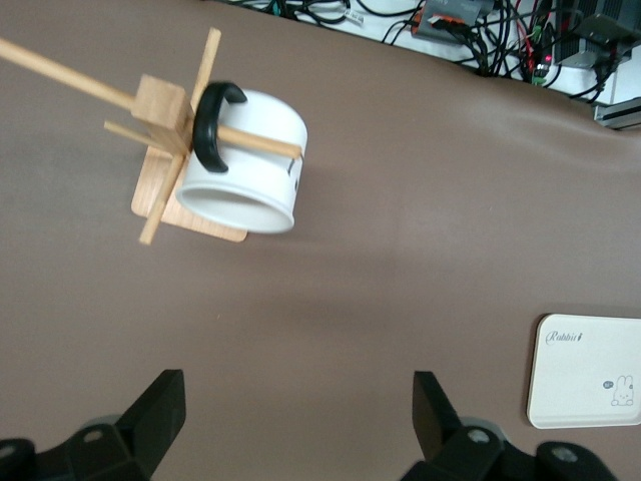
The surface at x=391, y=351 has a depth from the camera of 649 millimeters.
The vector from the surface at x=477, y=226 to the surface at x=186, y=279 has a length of 489 millimeters.
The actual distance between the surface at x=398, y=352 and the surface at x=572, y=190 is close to 454 millimeters.
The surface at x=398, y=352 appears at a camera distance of 652 millimeters.
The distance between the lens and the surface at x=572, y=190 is 730 millimeters.
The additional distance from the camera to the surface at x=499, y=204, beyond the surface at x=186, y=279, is 132 millimeters.
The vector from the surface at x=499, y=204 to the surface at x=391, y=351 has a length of 322 millimeters.
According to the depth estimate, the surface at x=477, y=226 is 680 millimeters from the camera.
